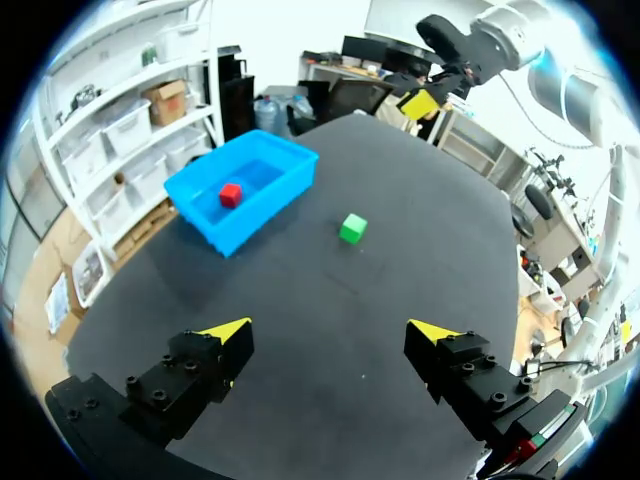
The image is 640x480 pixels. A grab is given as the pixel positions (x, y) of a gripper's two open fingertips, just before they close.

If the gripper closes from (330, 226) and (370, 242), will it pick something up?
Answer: Yes

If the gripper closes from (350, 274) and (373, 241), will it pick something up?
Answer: No

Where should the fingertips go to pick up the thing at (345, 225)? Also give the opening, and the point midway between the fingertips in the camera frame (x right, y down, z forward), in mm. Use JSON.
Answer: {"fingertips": [[338, 224], [365, 239]], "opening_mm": 52, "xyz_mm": [37, -20, 340]}

